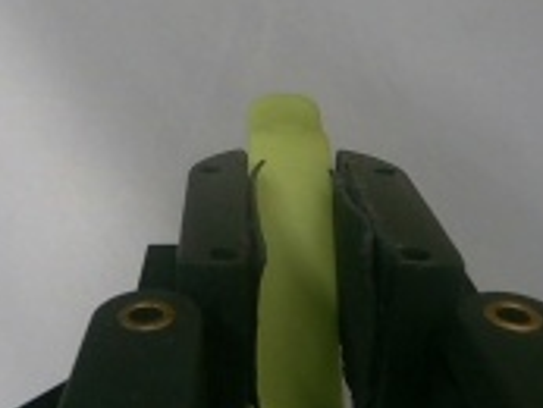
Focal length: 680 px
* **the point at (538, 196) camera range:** 15.0 centimeters
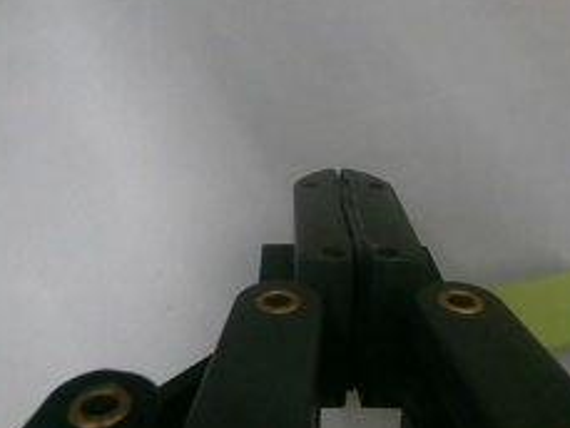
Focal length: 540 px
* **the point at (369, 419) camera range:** 10.0 centimeters
